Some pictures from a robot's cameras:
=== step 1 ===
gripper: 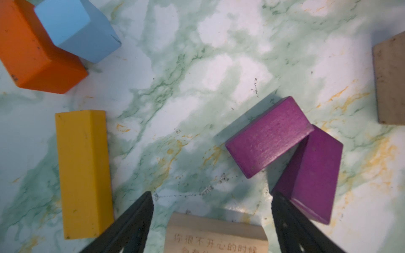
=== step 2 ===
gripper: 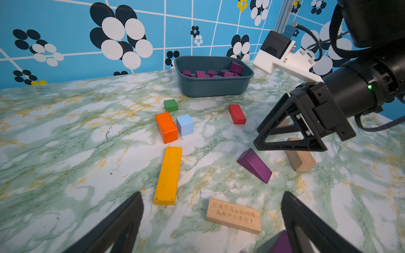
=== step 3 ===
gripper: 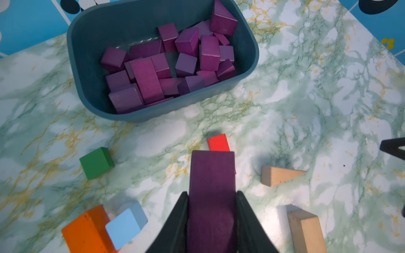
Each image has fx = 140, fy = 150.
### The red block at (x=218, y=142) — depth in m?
0.221

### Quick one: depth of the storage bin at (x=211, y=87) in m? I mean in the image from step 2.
0.413

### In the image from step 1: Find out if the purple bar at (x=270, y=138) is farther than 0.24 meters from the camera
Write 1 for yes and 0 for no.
0

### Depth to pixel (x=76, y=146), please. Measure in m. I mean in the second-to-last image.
0.262

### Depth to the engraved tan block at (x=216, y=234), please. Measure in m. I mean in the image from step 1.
0.104

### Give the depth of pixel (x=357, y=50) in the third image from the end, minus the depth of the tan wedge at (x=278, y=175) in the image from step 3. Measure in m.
-0.092

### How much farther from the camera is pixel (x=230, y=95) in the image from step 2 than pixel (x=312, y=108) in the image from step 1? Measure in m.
0.350

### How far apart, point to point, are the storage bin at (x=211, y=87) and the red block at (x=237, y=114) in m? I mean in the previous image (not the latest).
0.107

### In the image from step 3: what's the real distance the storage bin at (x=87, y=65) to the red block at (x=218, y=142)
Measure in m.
0.207

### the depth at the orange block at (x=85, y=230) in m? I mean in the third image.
0.160

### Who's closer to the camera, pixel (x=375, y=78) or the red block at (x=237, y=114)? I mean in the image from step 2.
pixel (x=375, y=78)

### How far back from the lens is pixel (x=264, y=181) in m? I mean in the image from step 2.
0.253

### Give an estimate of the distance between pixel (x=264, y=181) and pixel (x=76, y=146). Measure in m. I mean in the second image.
0.350

